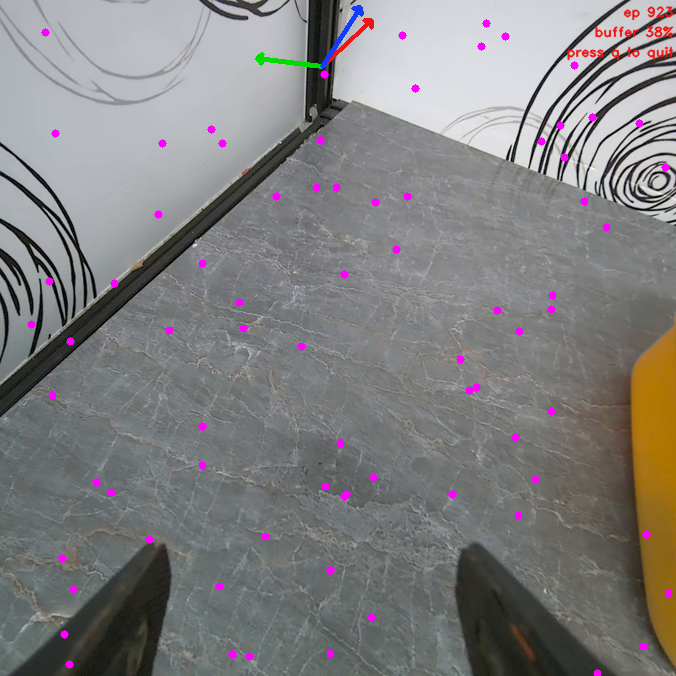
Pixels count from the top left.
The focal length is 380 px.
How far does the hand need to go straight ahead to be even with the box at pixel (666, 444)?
11cm
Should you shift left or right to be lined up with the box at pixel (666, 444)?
right
